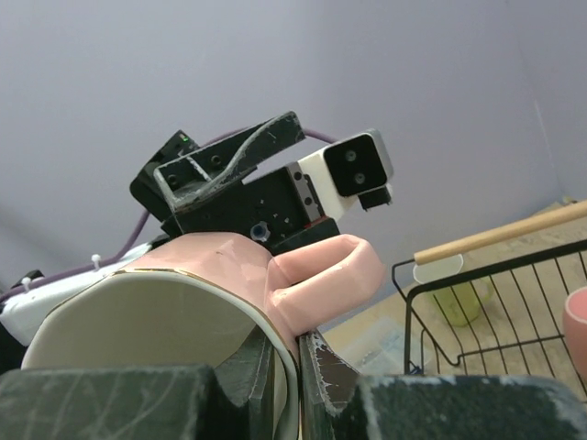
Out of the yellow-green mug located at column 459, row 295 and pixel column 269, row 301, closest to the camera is pixel column 269, row 301.
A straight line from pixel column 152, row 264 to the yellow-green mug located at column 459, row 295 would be 23.0 inches long.
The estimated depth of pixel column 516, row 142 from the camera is 29.4 inches.
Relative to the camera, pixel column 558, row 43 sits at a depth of 23.7 inches.
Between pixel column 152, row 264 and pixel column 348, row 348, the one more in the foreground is pixel column 152, row 264.
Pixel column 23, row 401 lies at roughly 1.2 inches from the camera.
